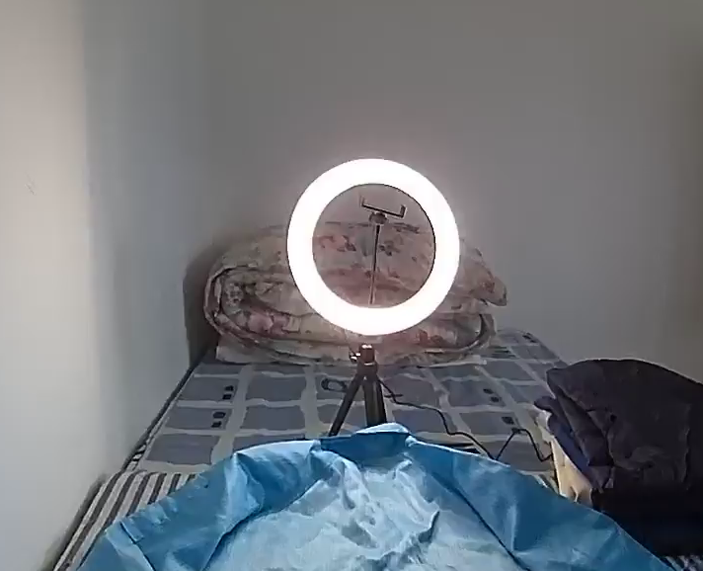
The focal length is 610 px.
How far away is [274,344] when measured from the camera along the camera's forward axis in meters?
1.74

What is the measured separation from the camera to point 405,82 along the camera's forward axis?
198.3 cm

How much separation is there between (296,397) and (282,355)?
29.1 cm

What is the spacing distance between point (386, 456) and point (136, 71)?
907mm

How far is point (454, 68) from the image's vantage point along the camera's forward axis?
1984 mm

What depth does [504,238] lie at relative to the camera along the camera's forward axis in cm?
207.6

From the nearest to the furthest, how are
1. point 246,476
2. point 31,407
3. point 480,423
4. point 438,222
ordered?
point 31,407, point 246,476, point 438,222, point 480,423

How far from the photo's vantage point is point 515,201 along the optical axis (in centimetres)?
206.1

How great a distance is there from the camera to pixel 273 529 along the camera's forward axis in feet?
2.73

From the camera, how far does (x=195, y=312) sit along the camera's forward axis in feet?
5.80

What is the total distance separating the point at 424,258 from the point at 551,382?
320mm

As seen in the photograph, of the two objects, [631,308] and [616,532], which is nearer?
[616,532]

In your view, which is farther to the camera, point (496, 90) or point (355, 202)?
point (496, 90)

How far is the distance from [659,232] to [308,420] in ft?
5.14

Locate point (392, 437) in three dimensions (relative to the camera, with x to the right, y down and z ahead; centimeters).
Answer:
(7.5, 25.6, 103.5)

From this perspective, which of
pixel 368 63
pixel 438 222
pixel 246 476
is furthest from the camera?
pixel 368 63

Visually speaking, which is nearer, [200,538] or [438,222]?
[200,538]

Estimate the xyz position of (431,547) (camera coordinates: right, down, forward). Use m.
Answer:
(0.128, 0.364, 0.816)

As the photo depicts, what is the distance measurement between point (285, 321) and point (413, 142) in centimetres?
75.9

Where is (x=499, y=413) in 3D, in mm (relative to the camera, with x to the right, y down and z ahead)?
(367, 293, 1443)

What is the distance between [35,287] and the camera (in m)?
0.72

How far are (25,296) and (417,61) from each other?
5.346 ft

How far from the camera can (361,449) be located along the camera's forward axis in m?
1.02
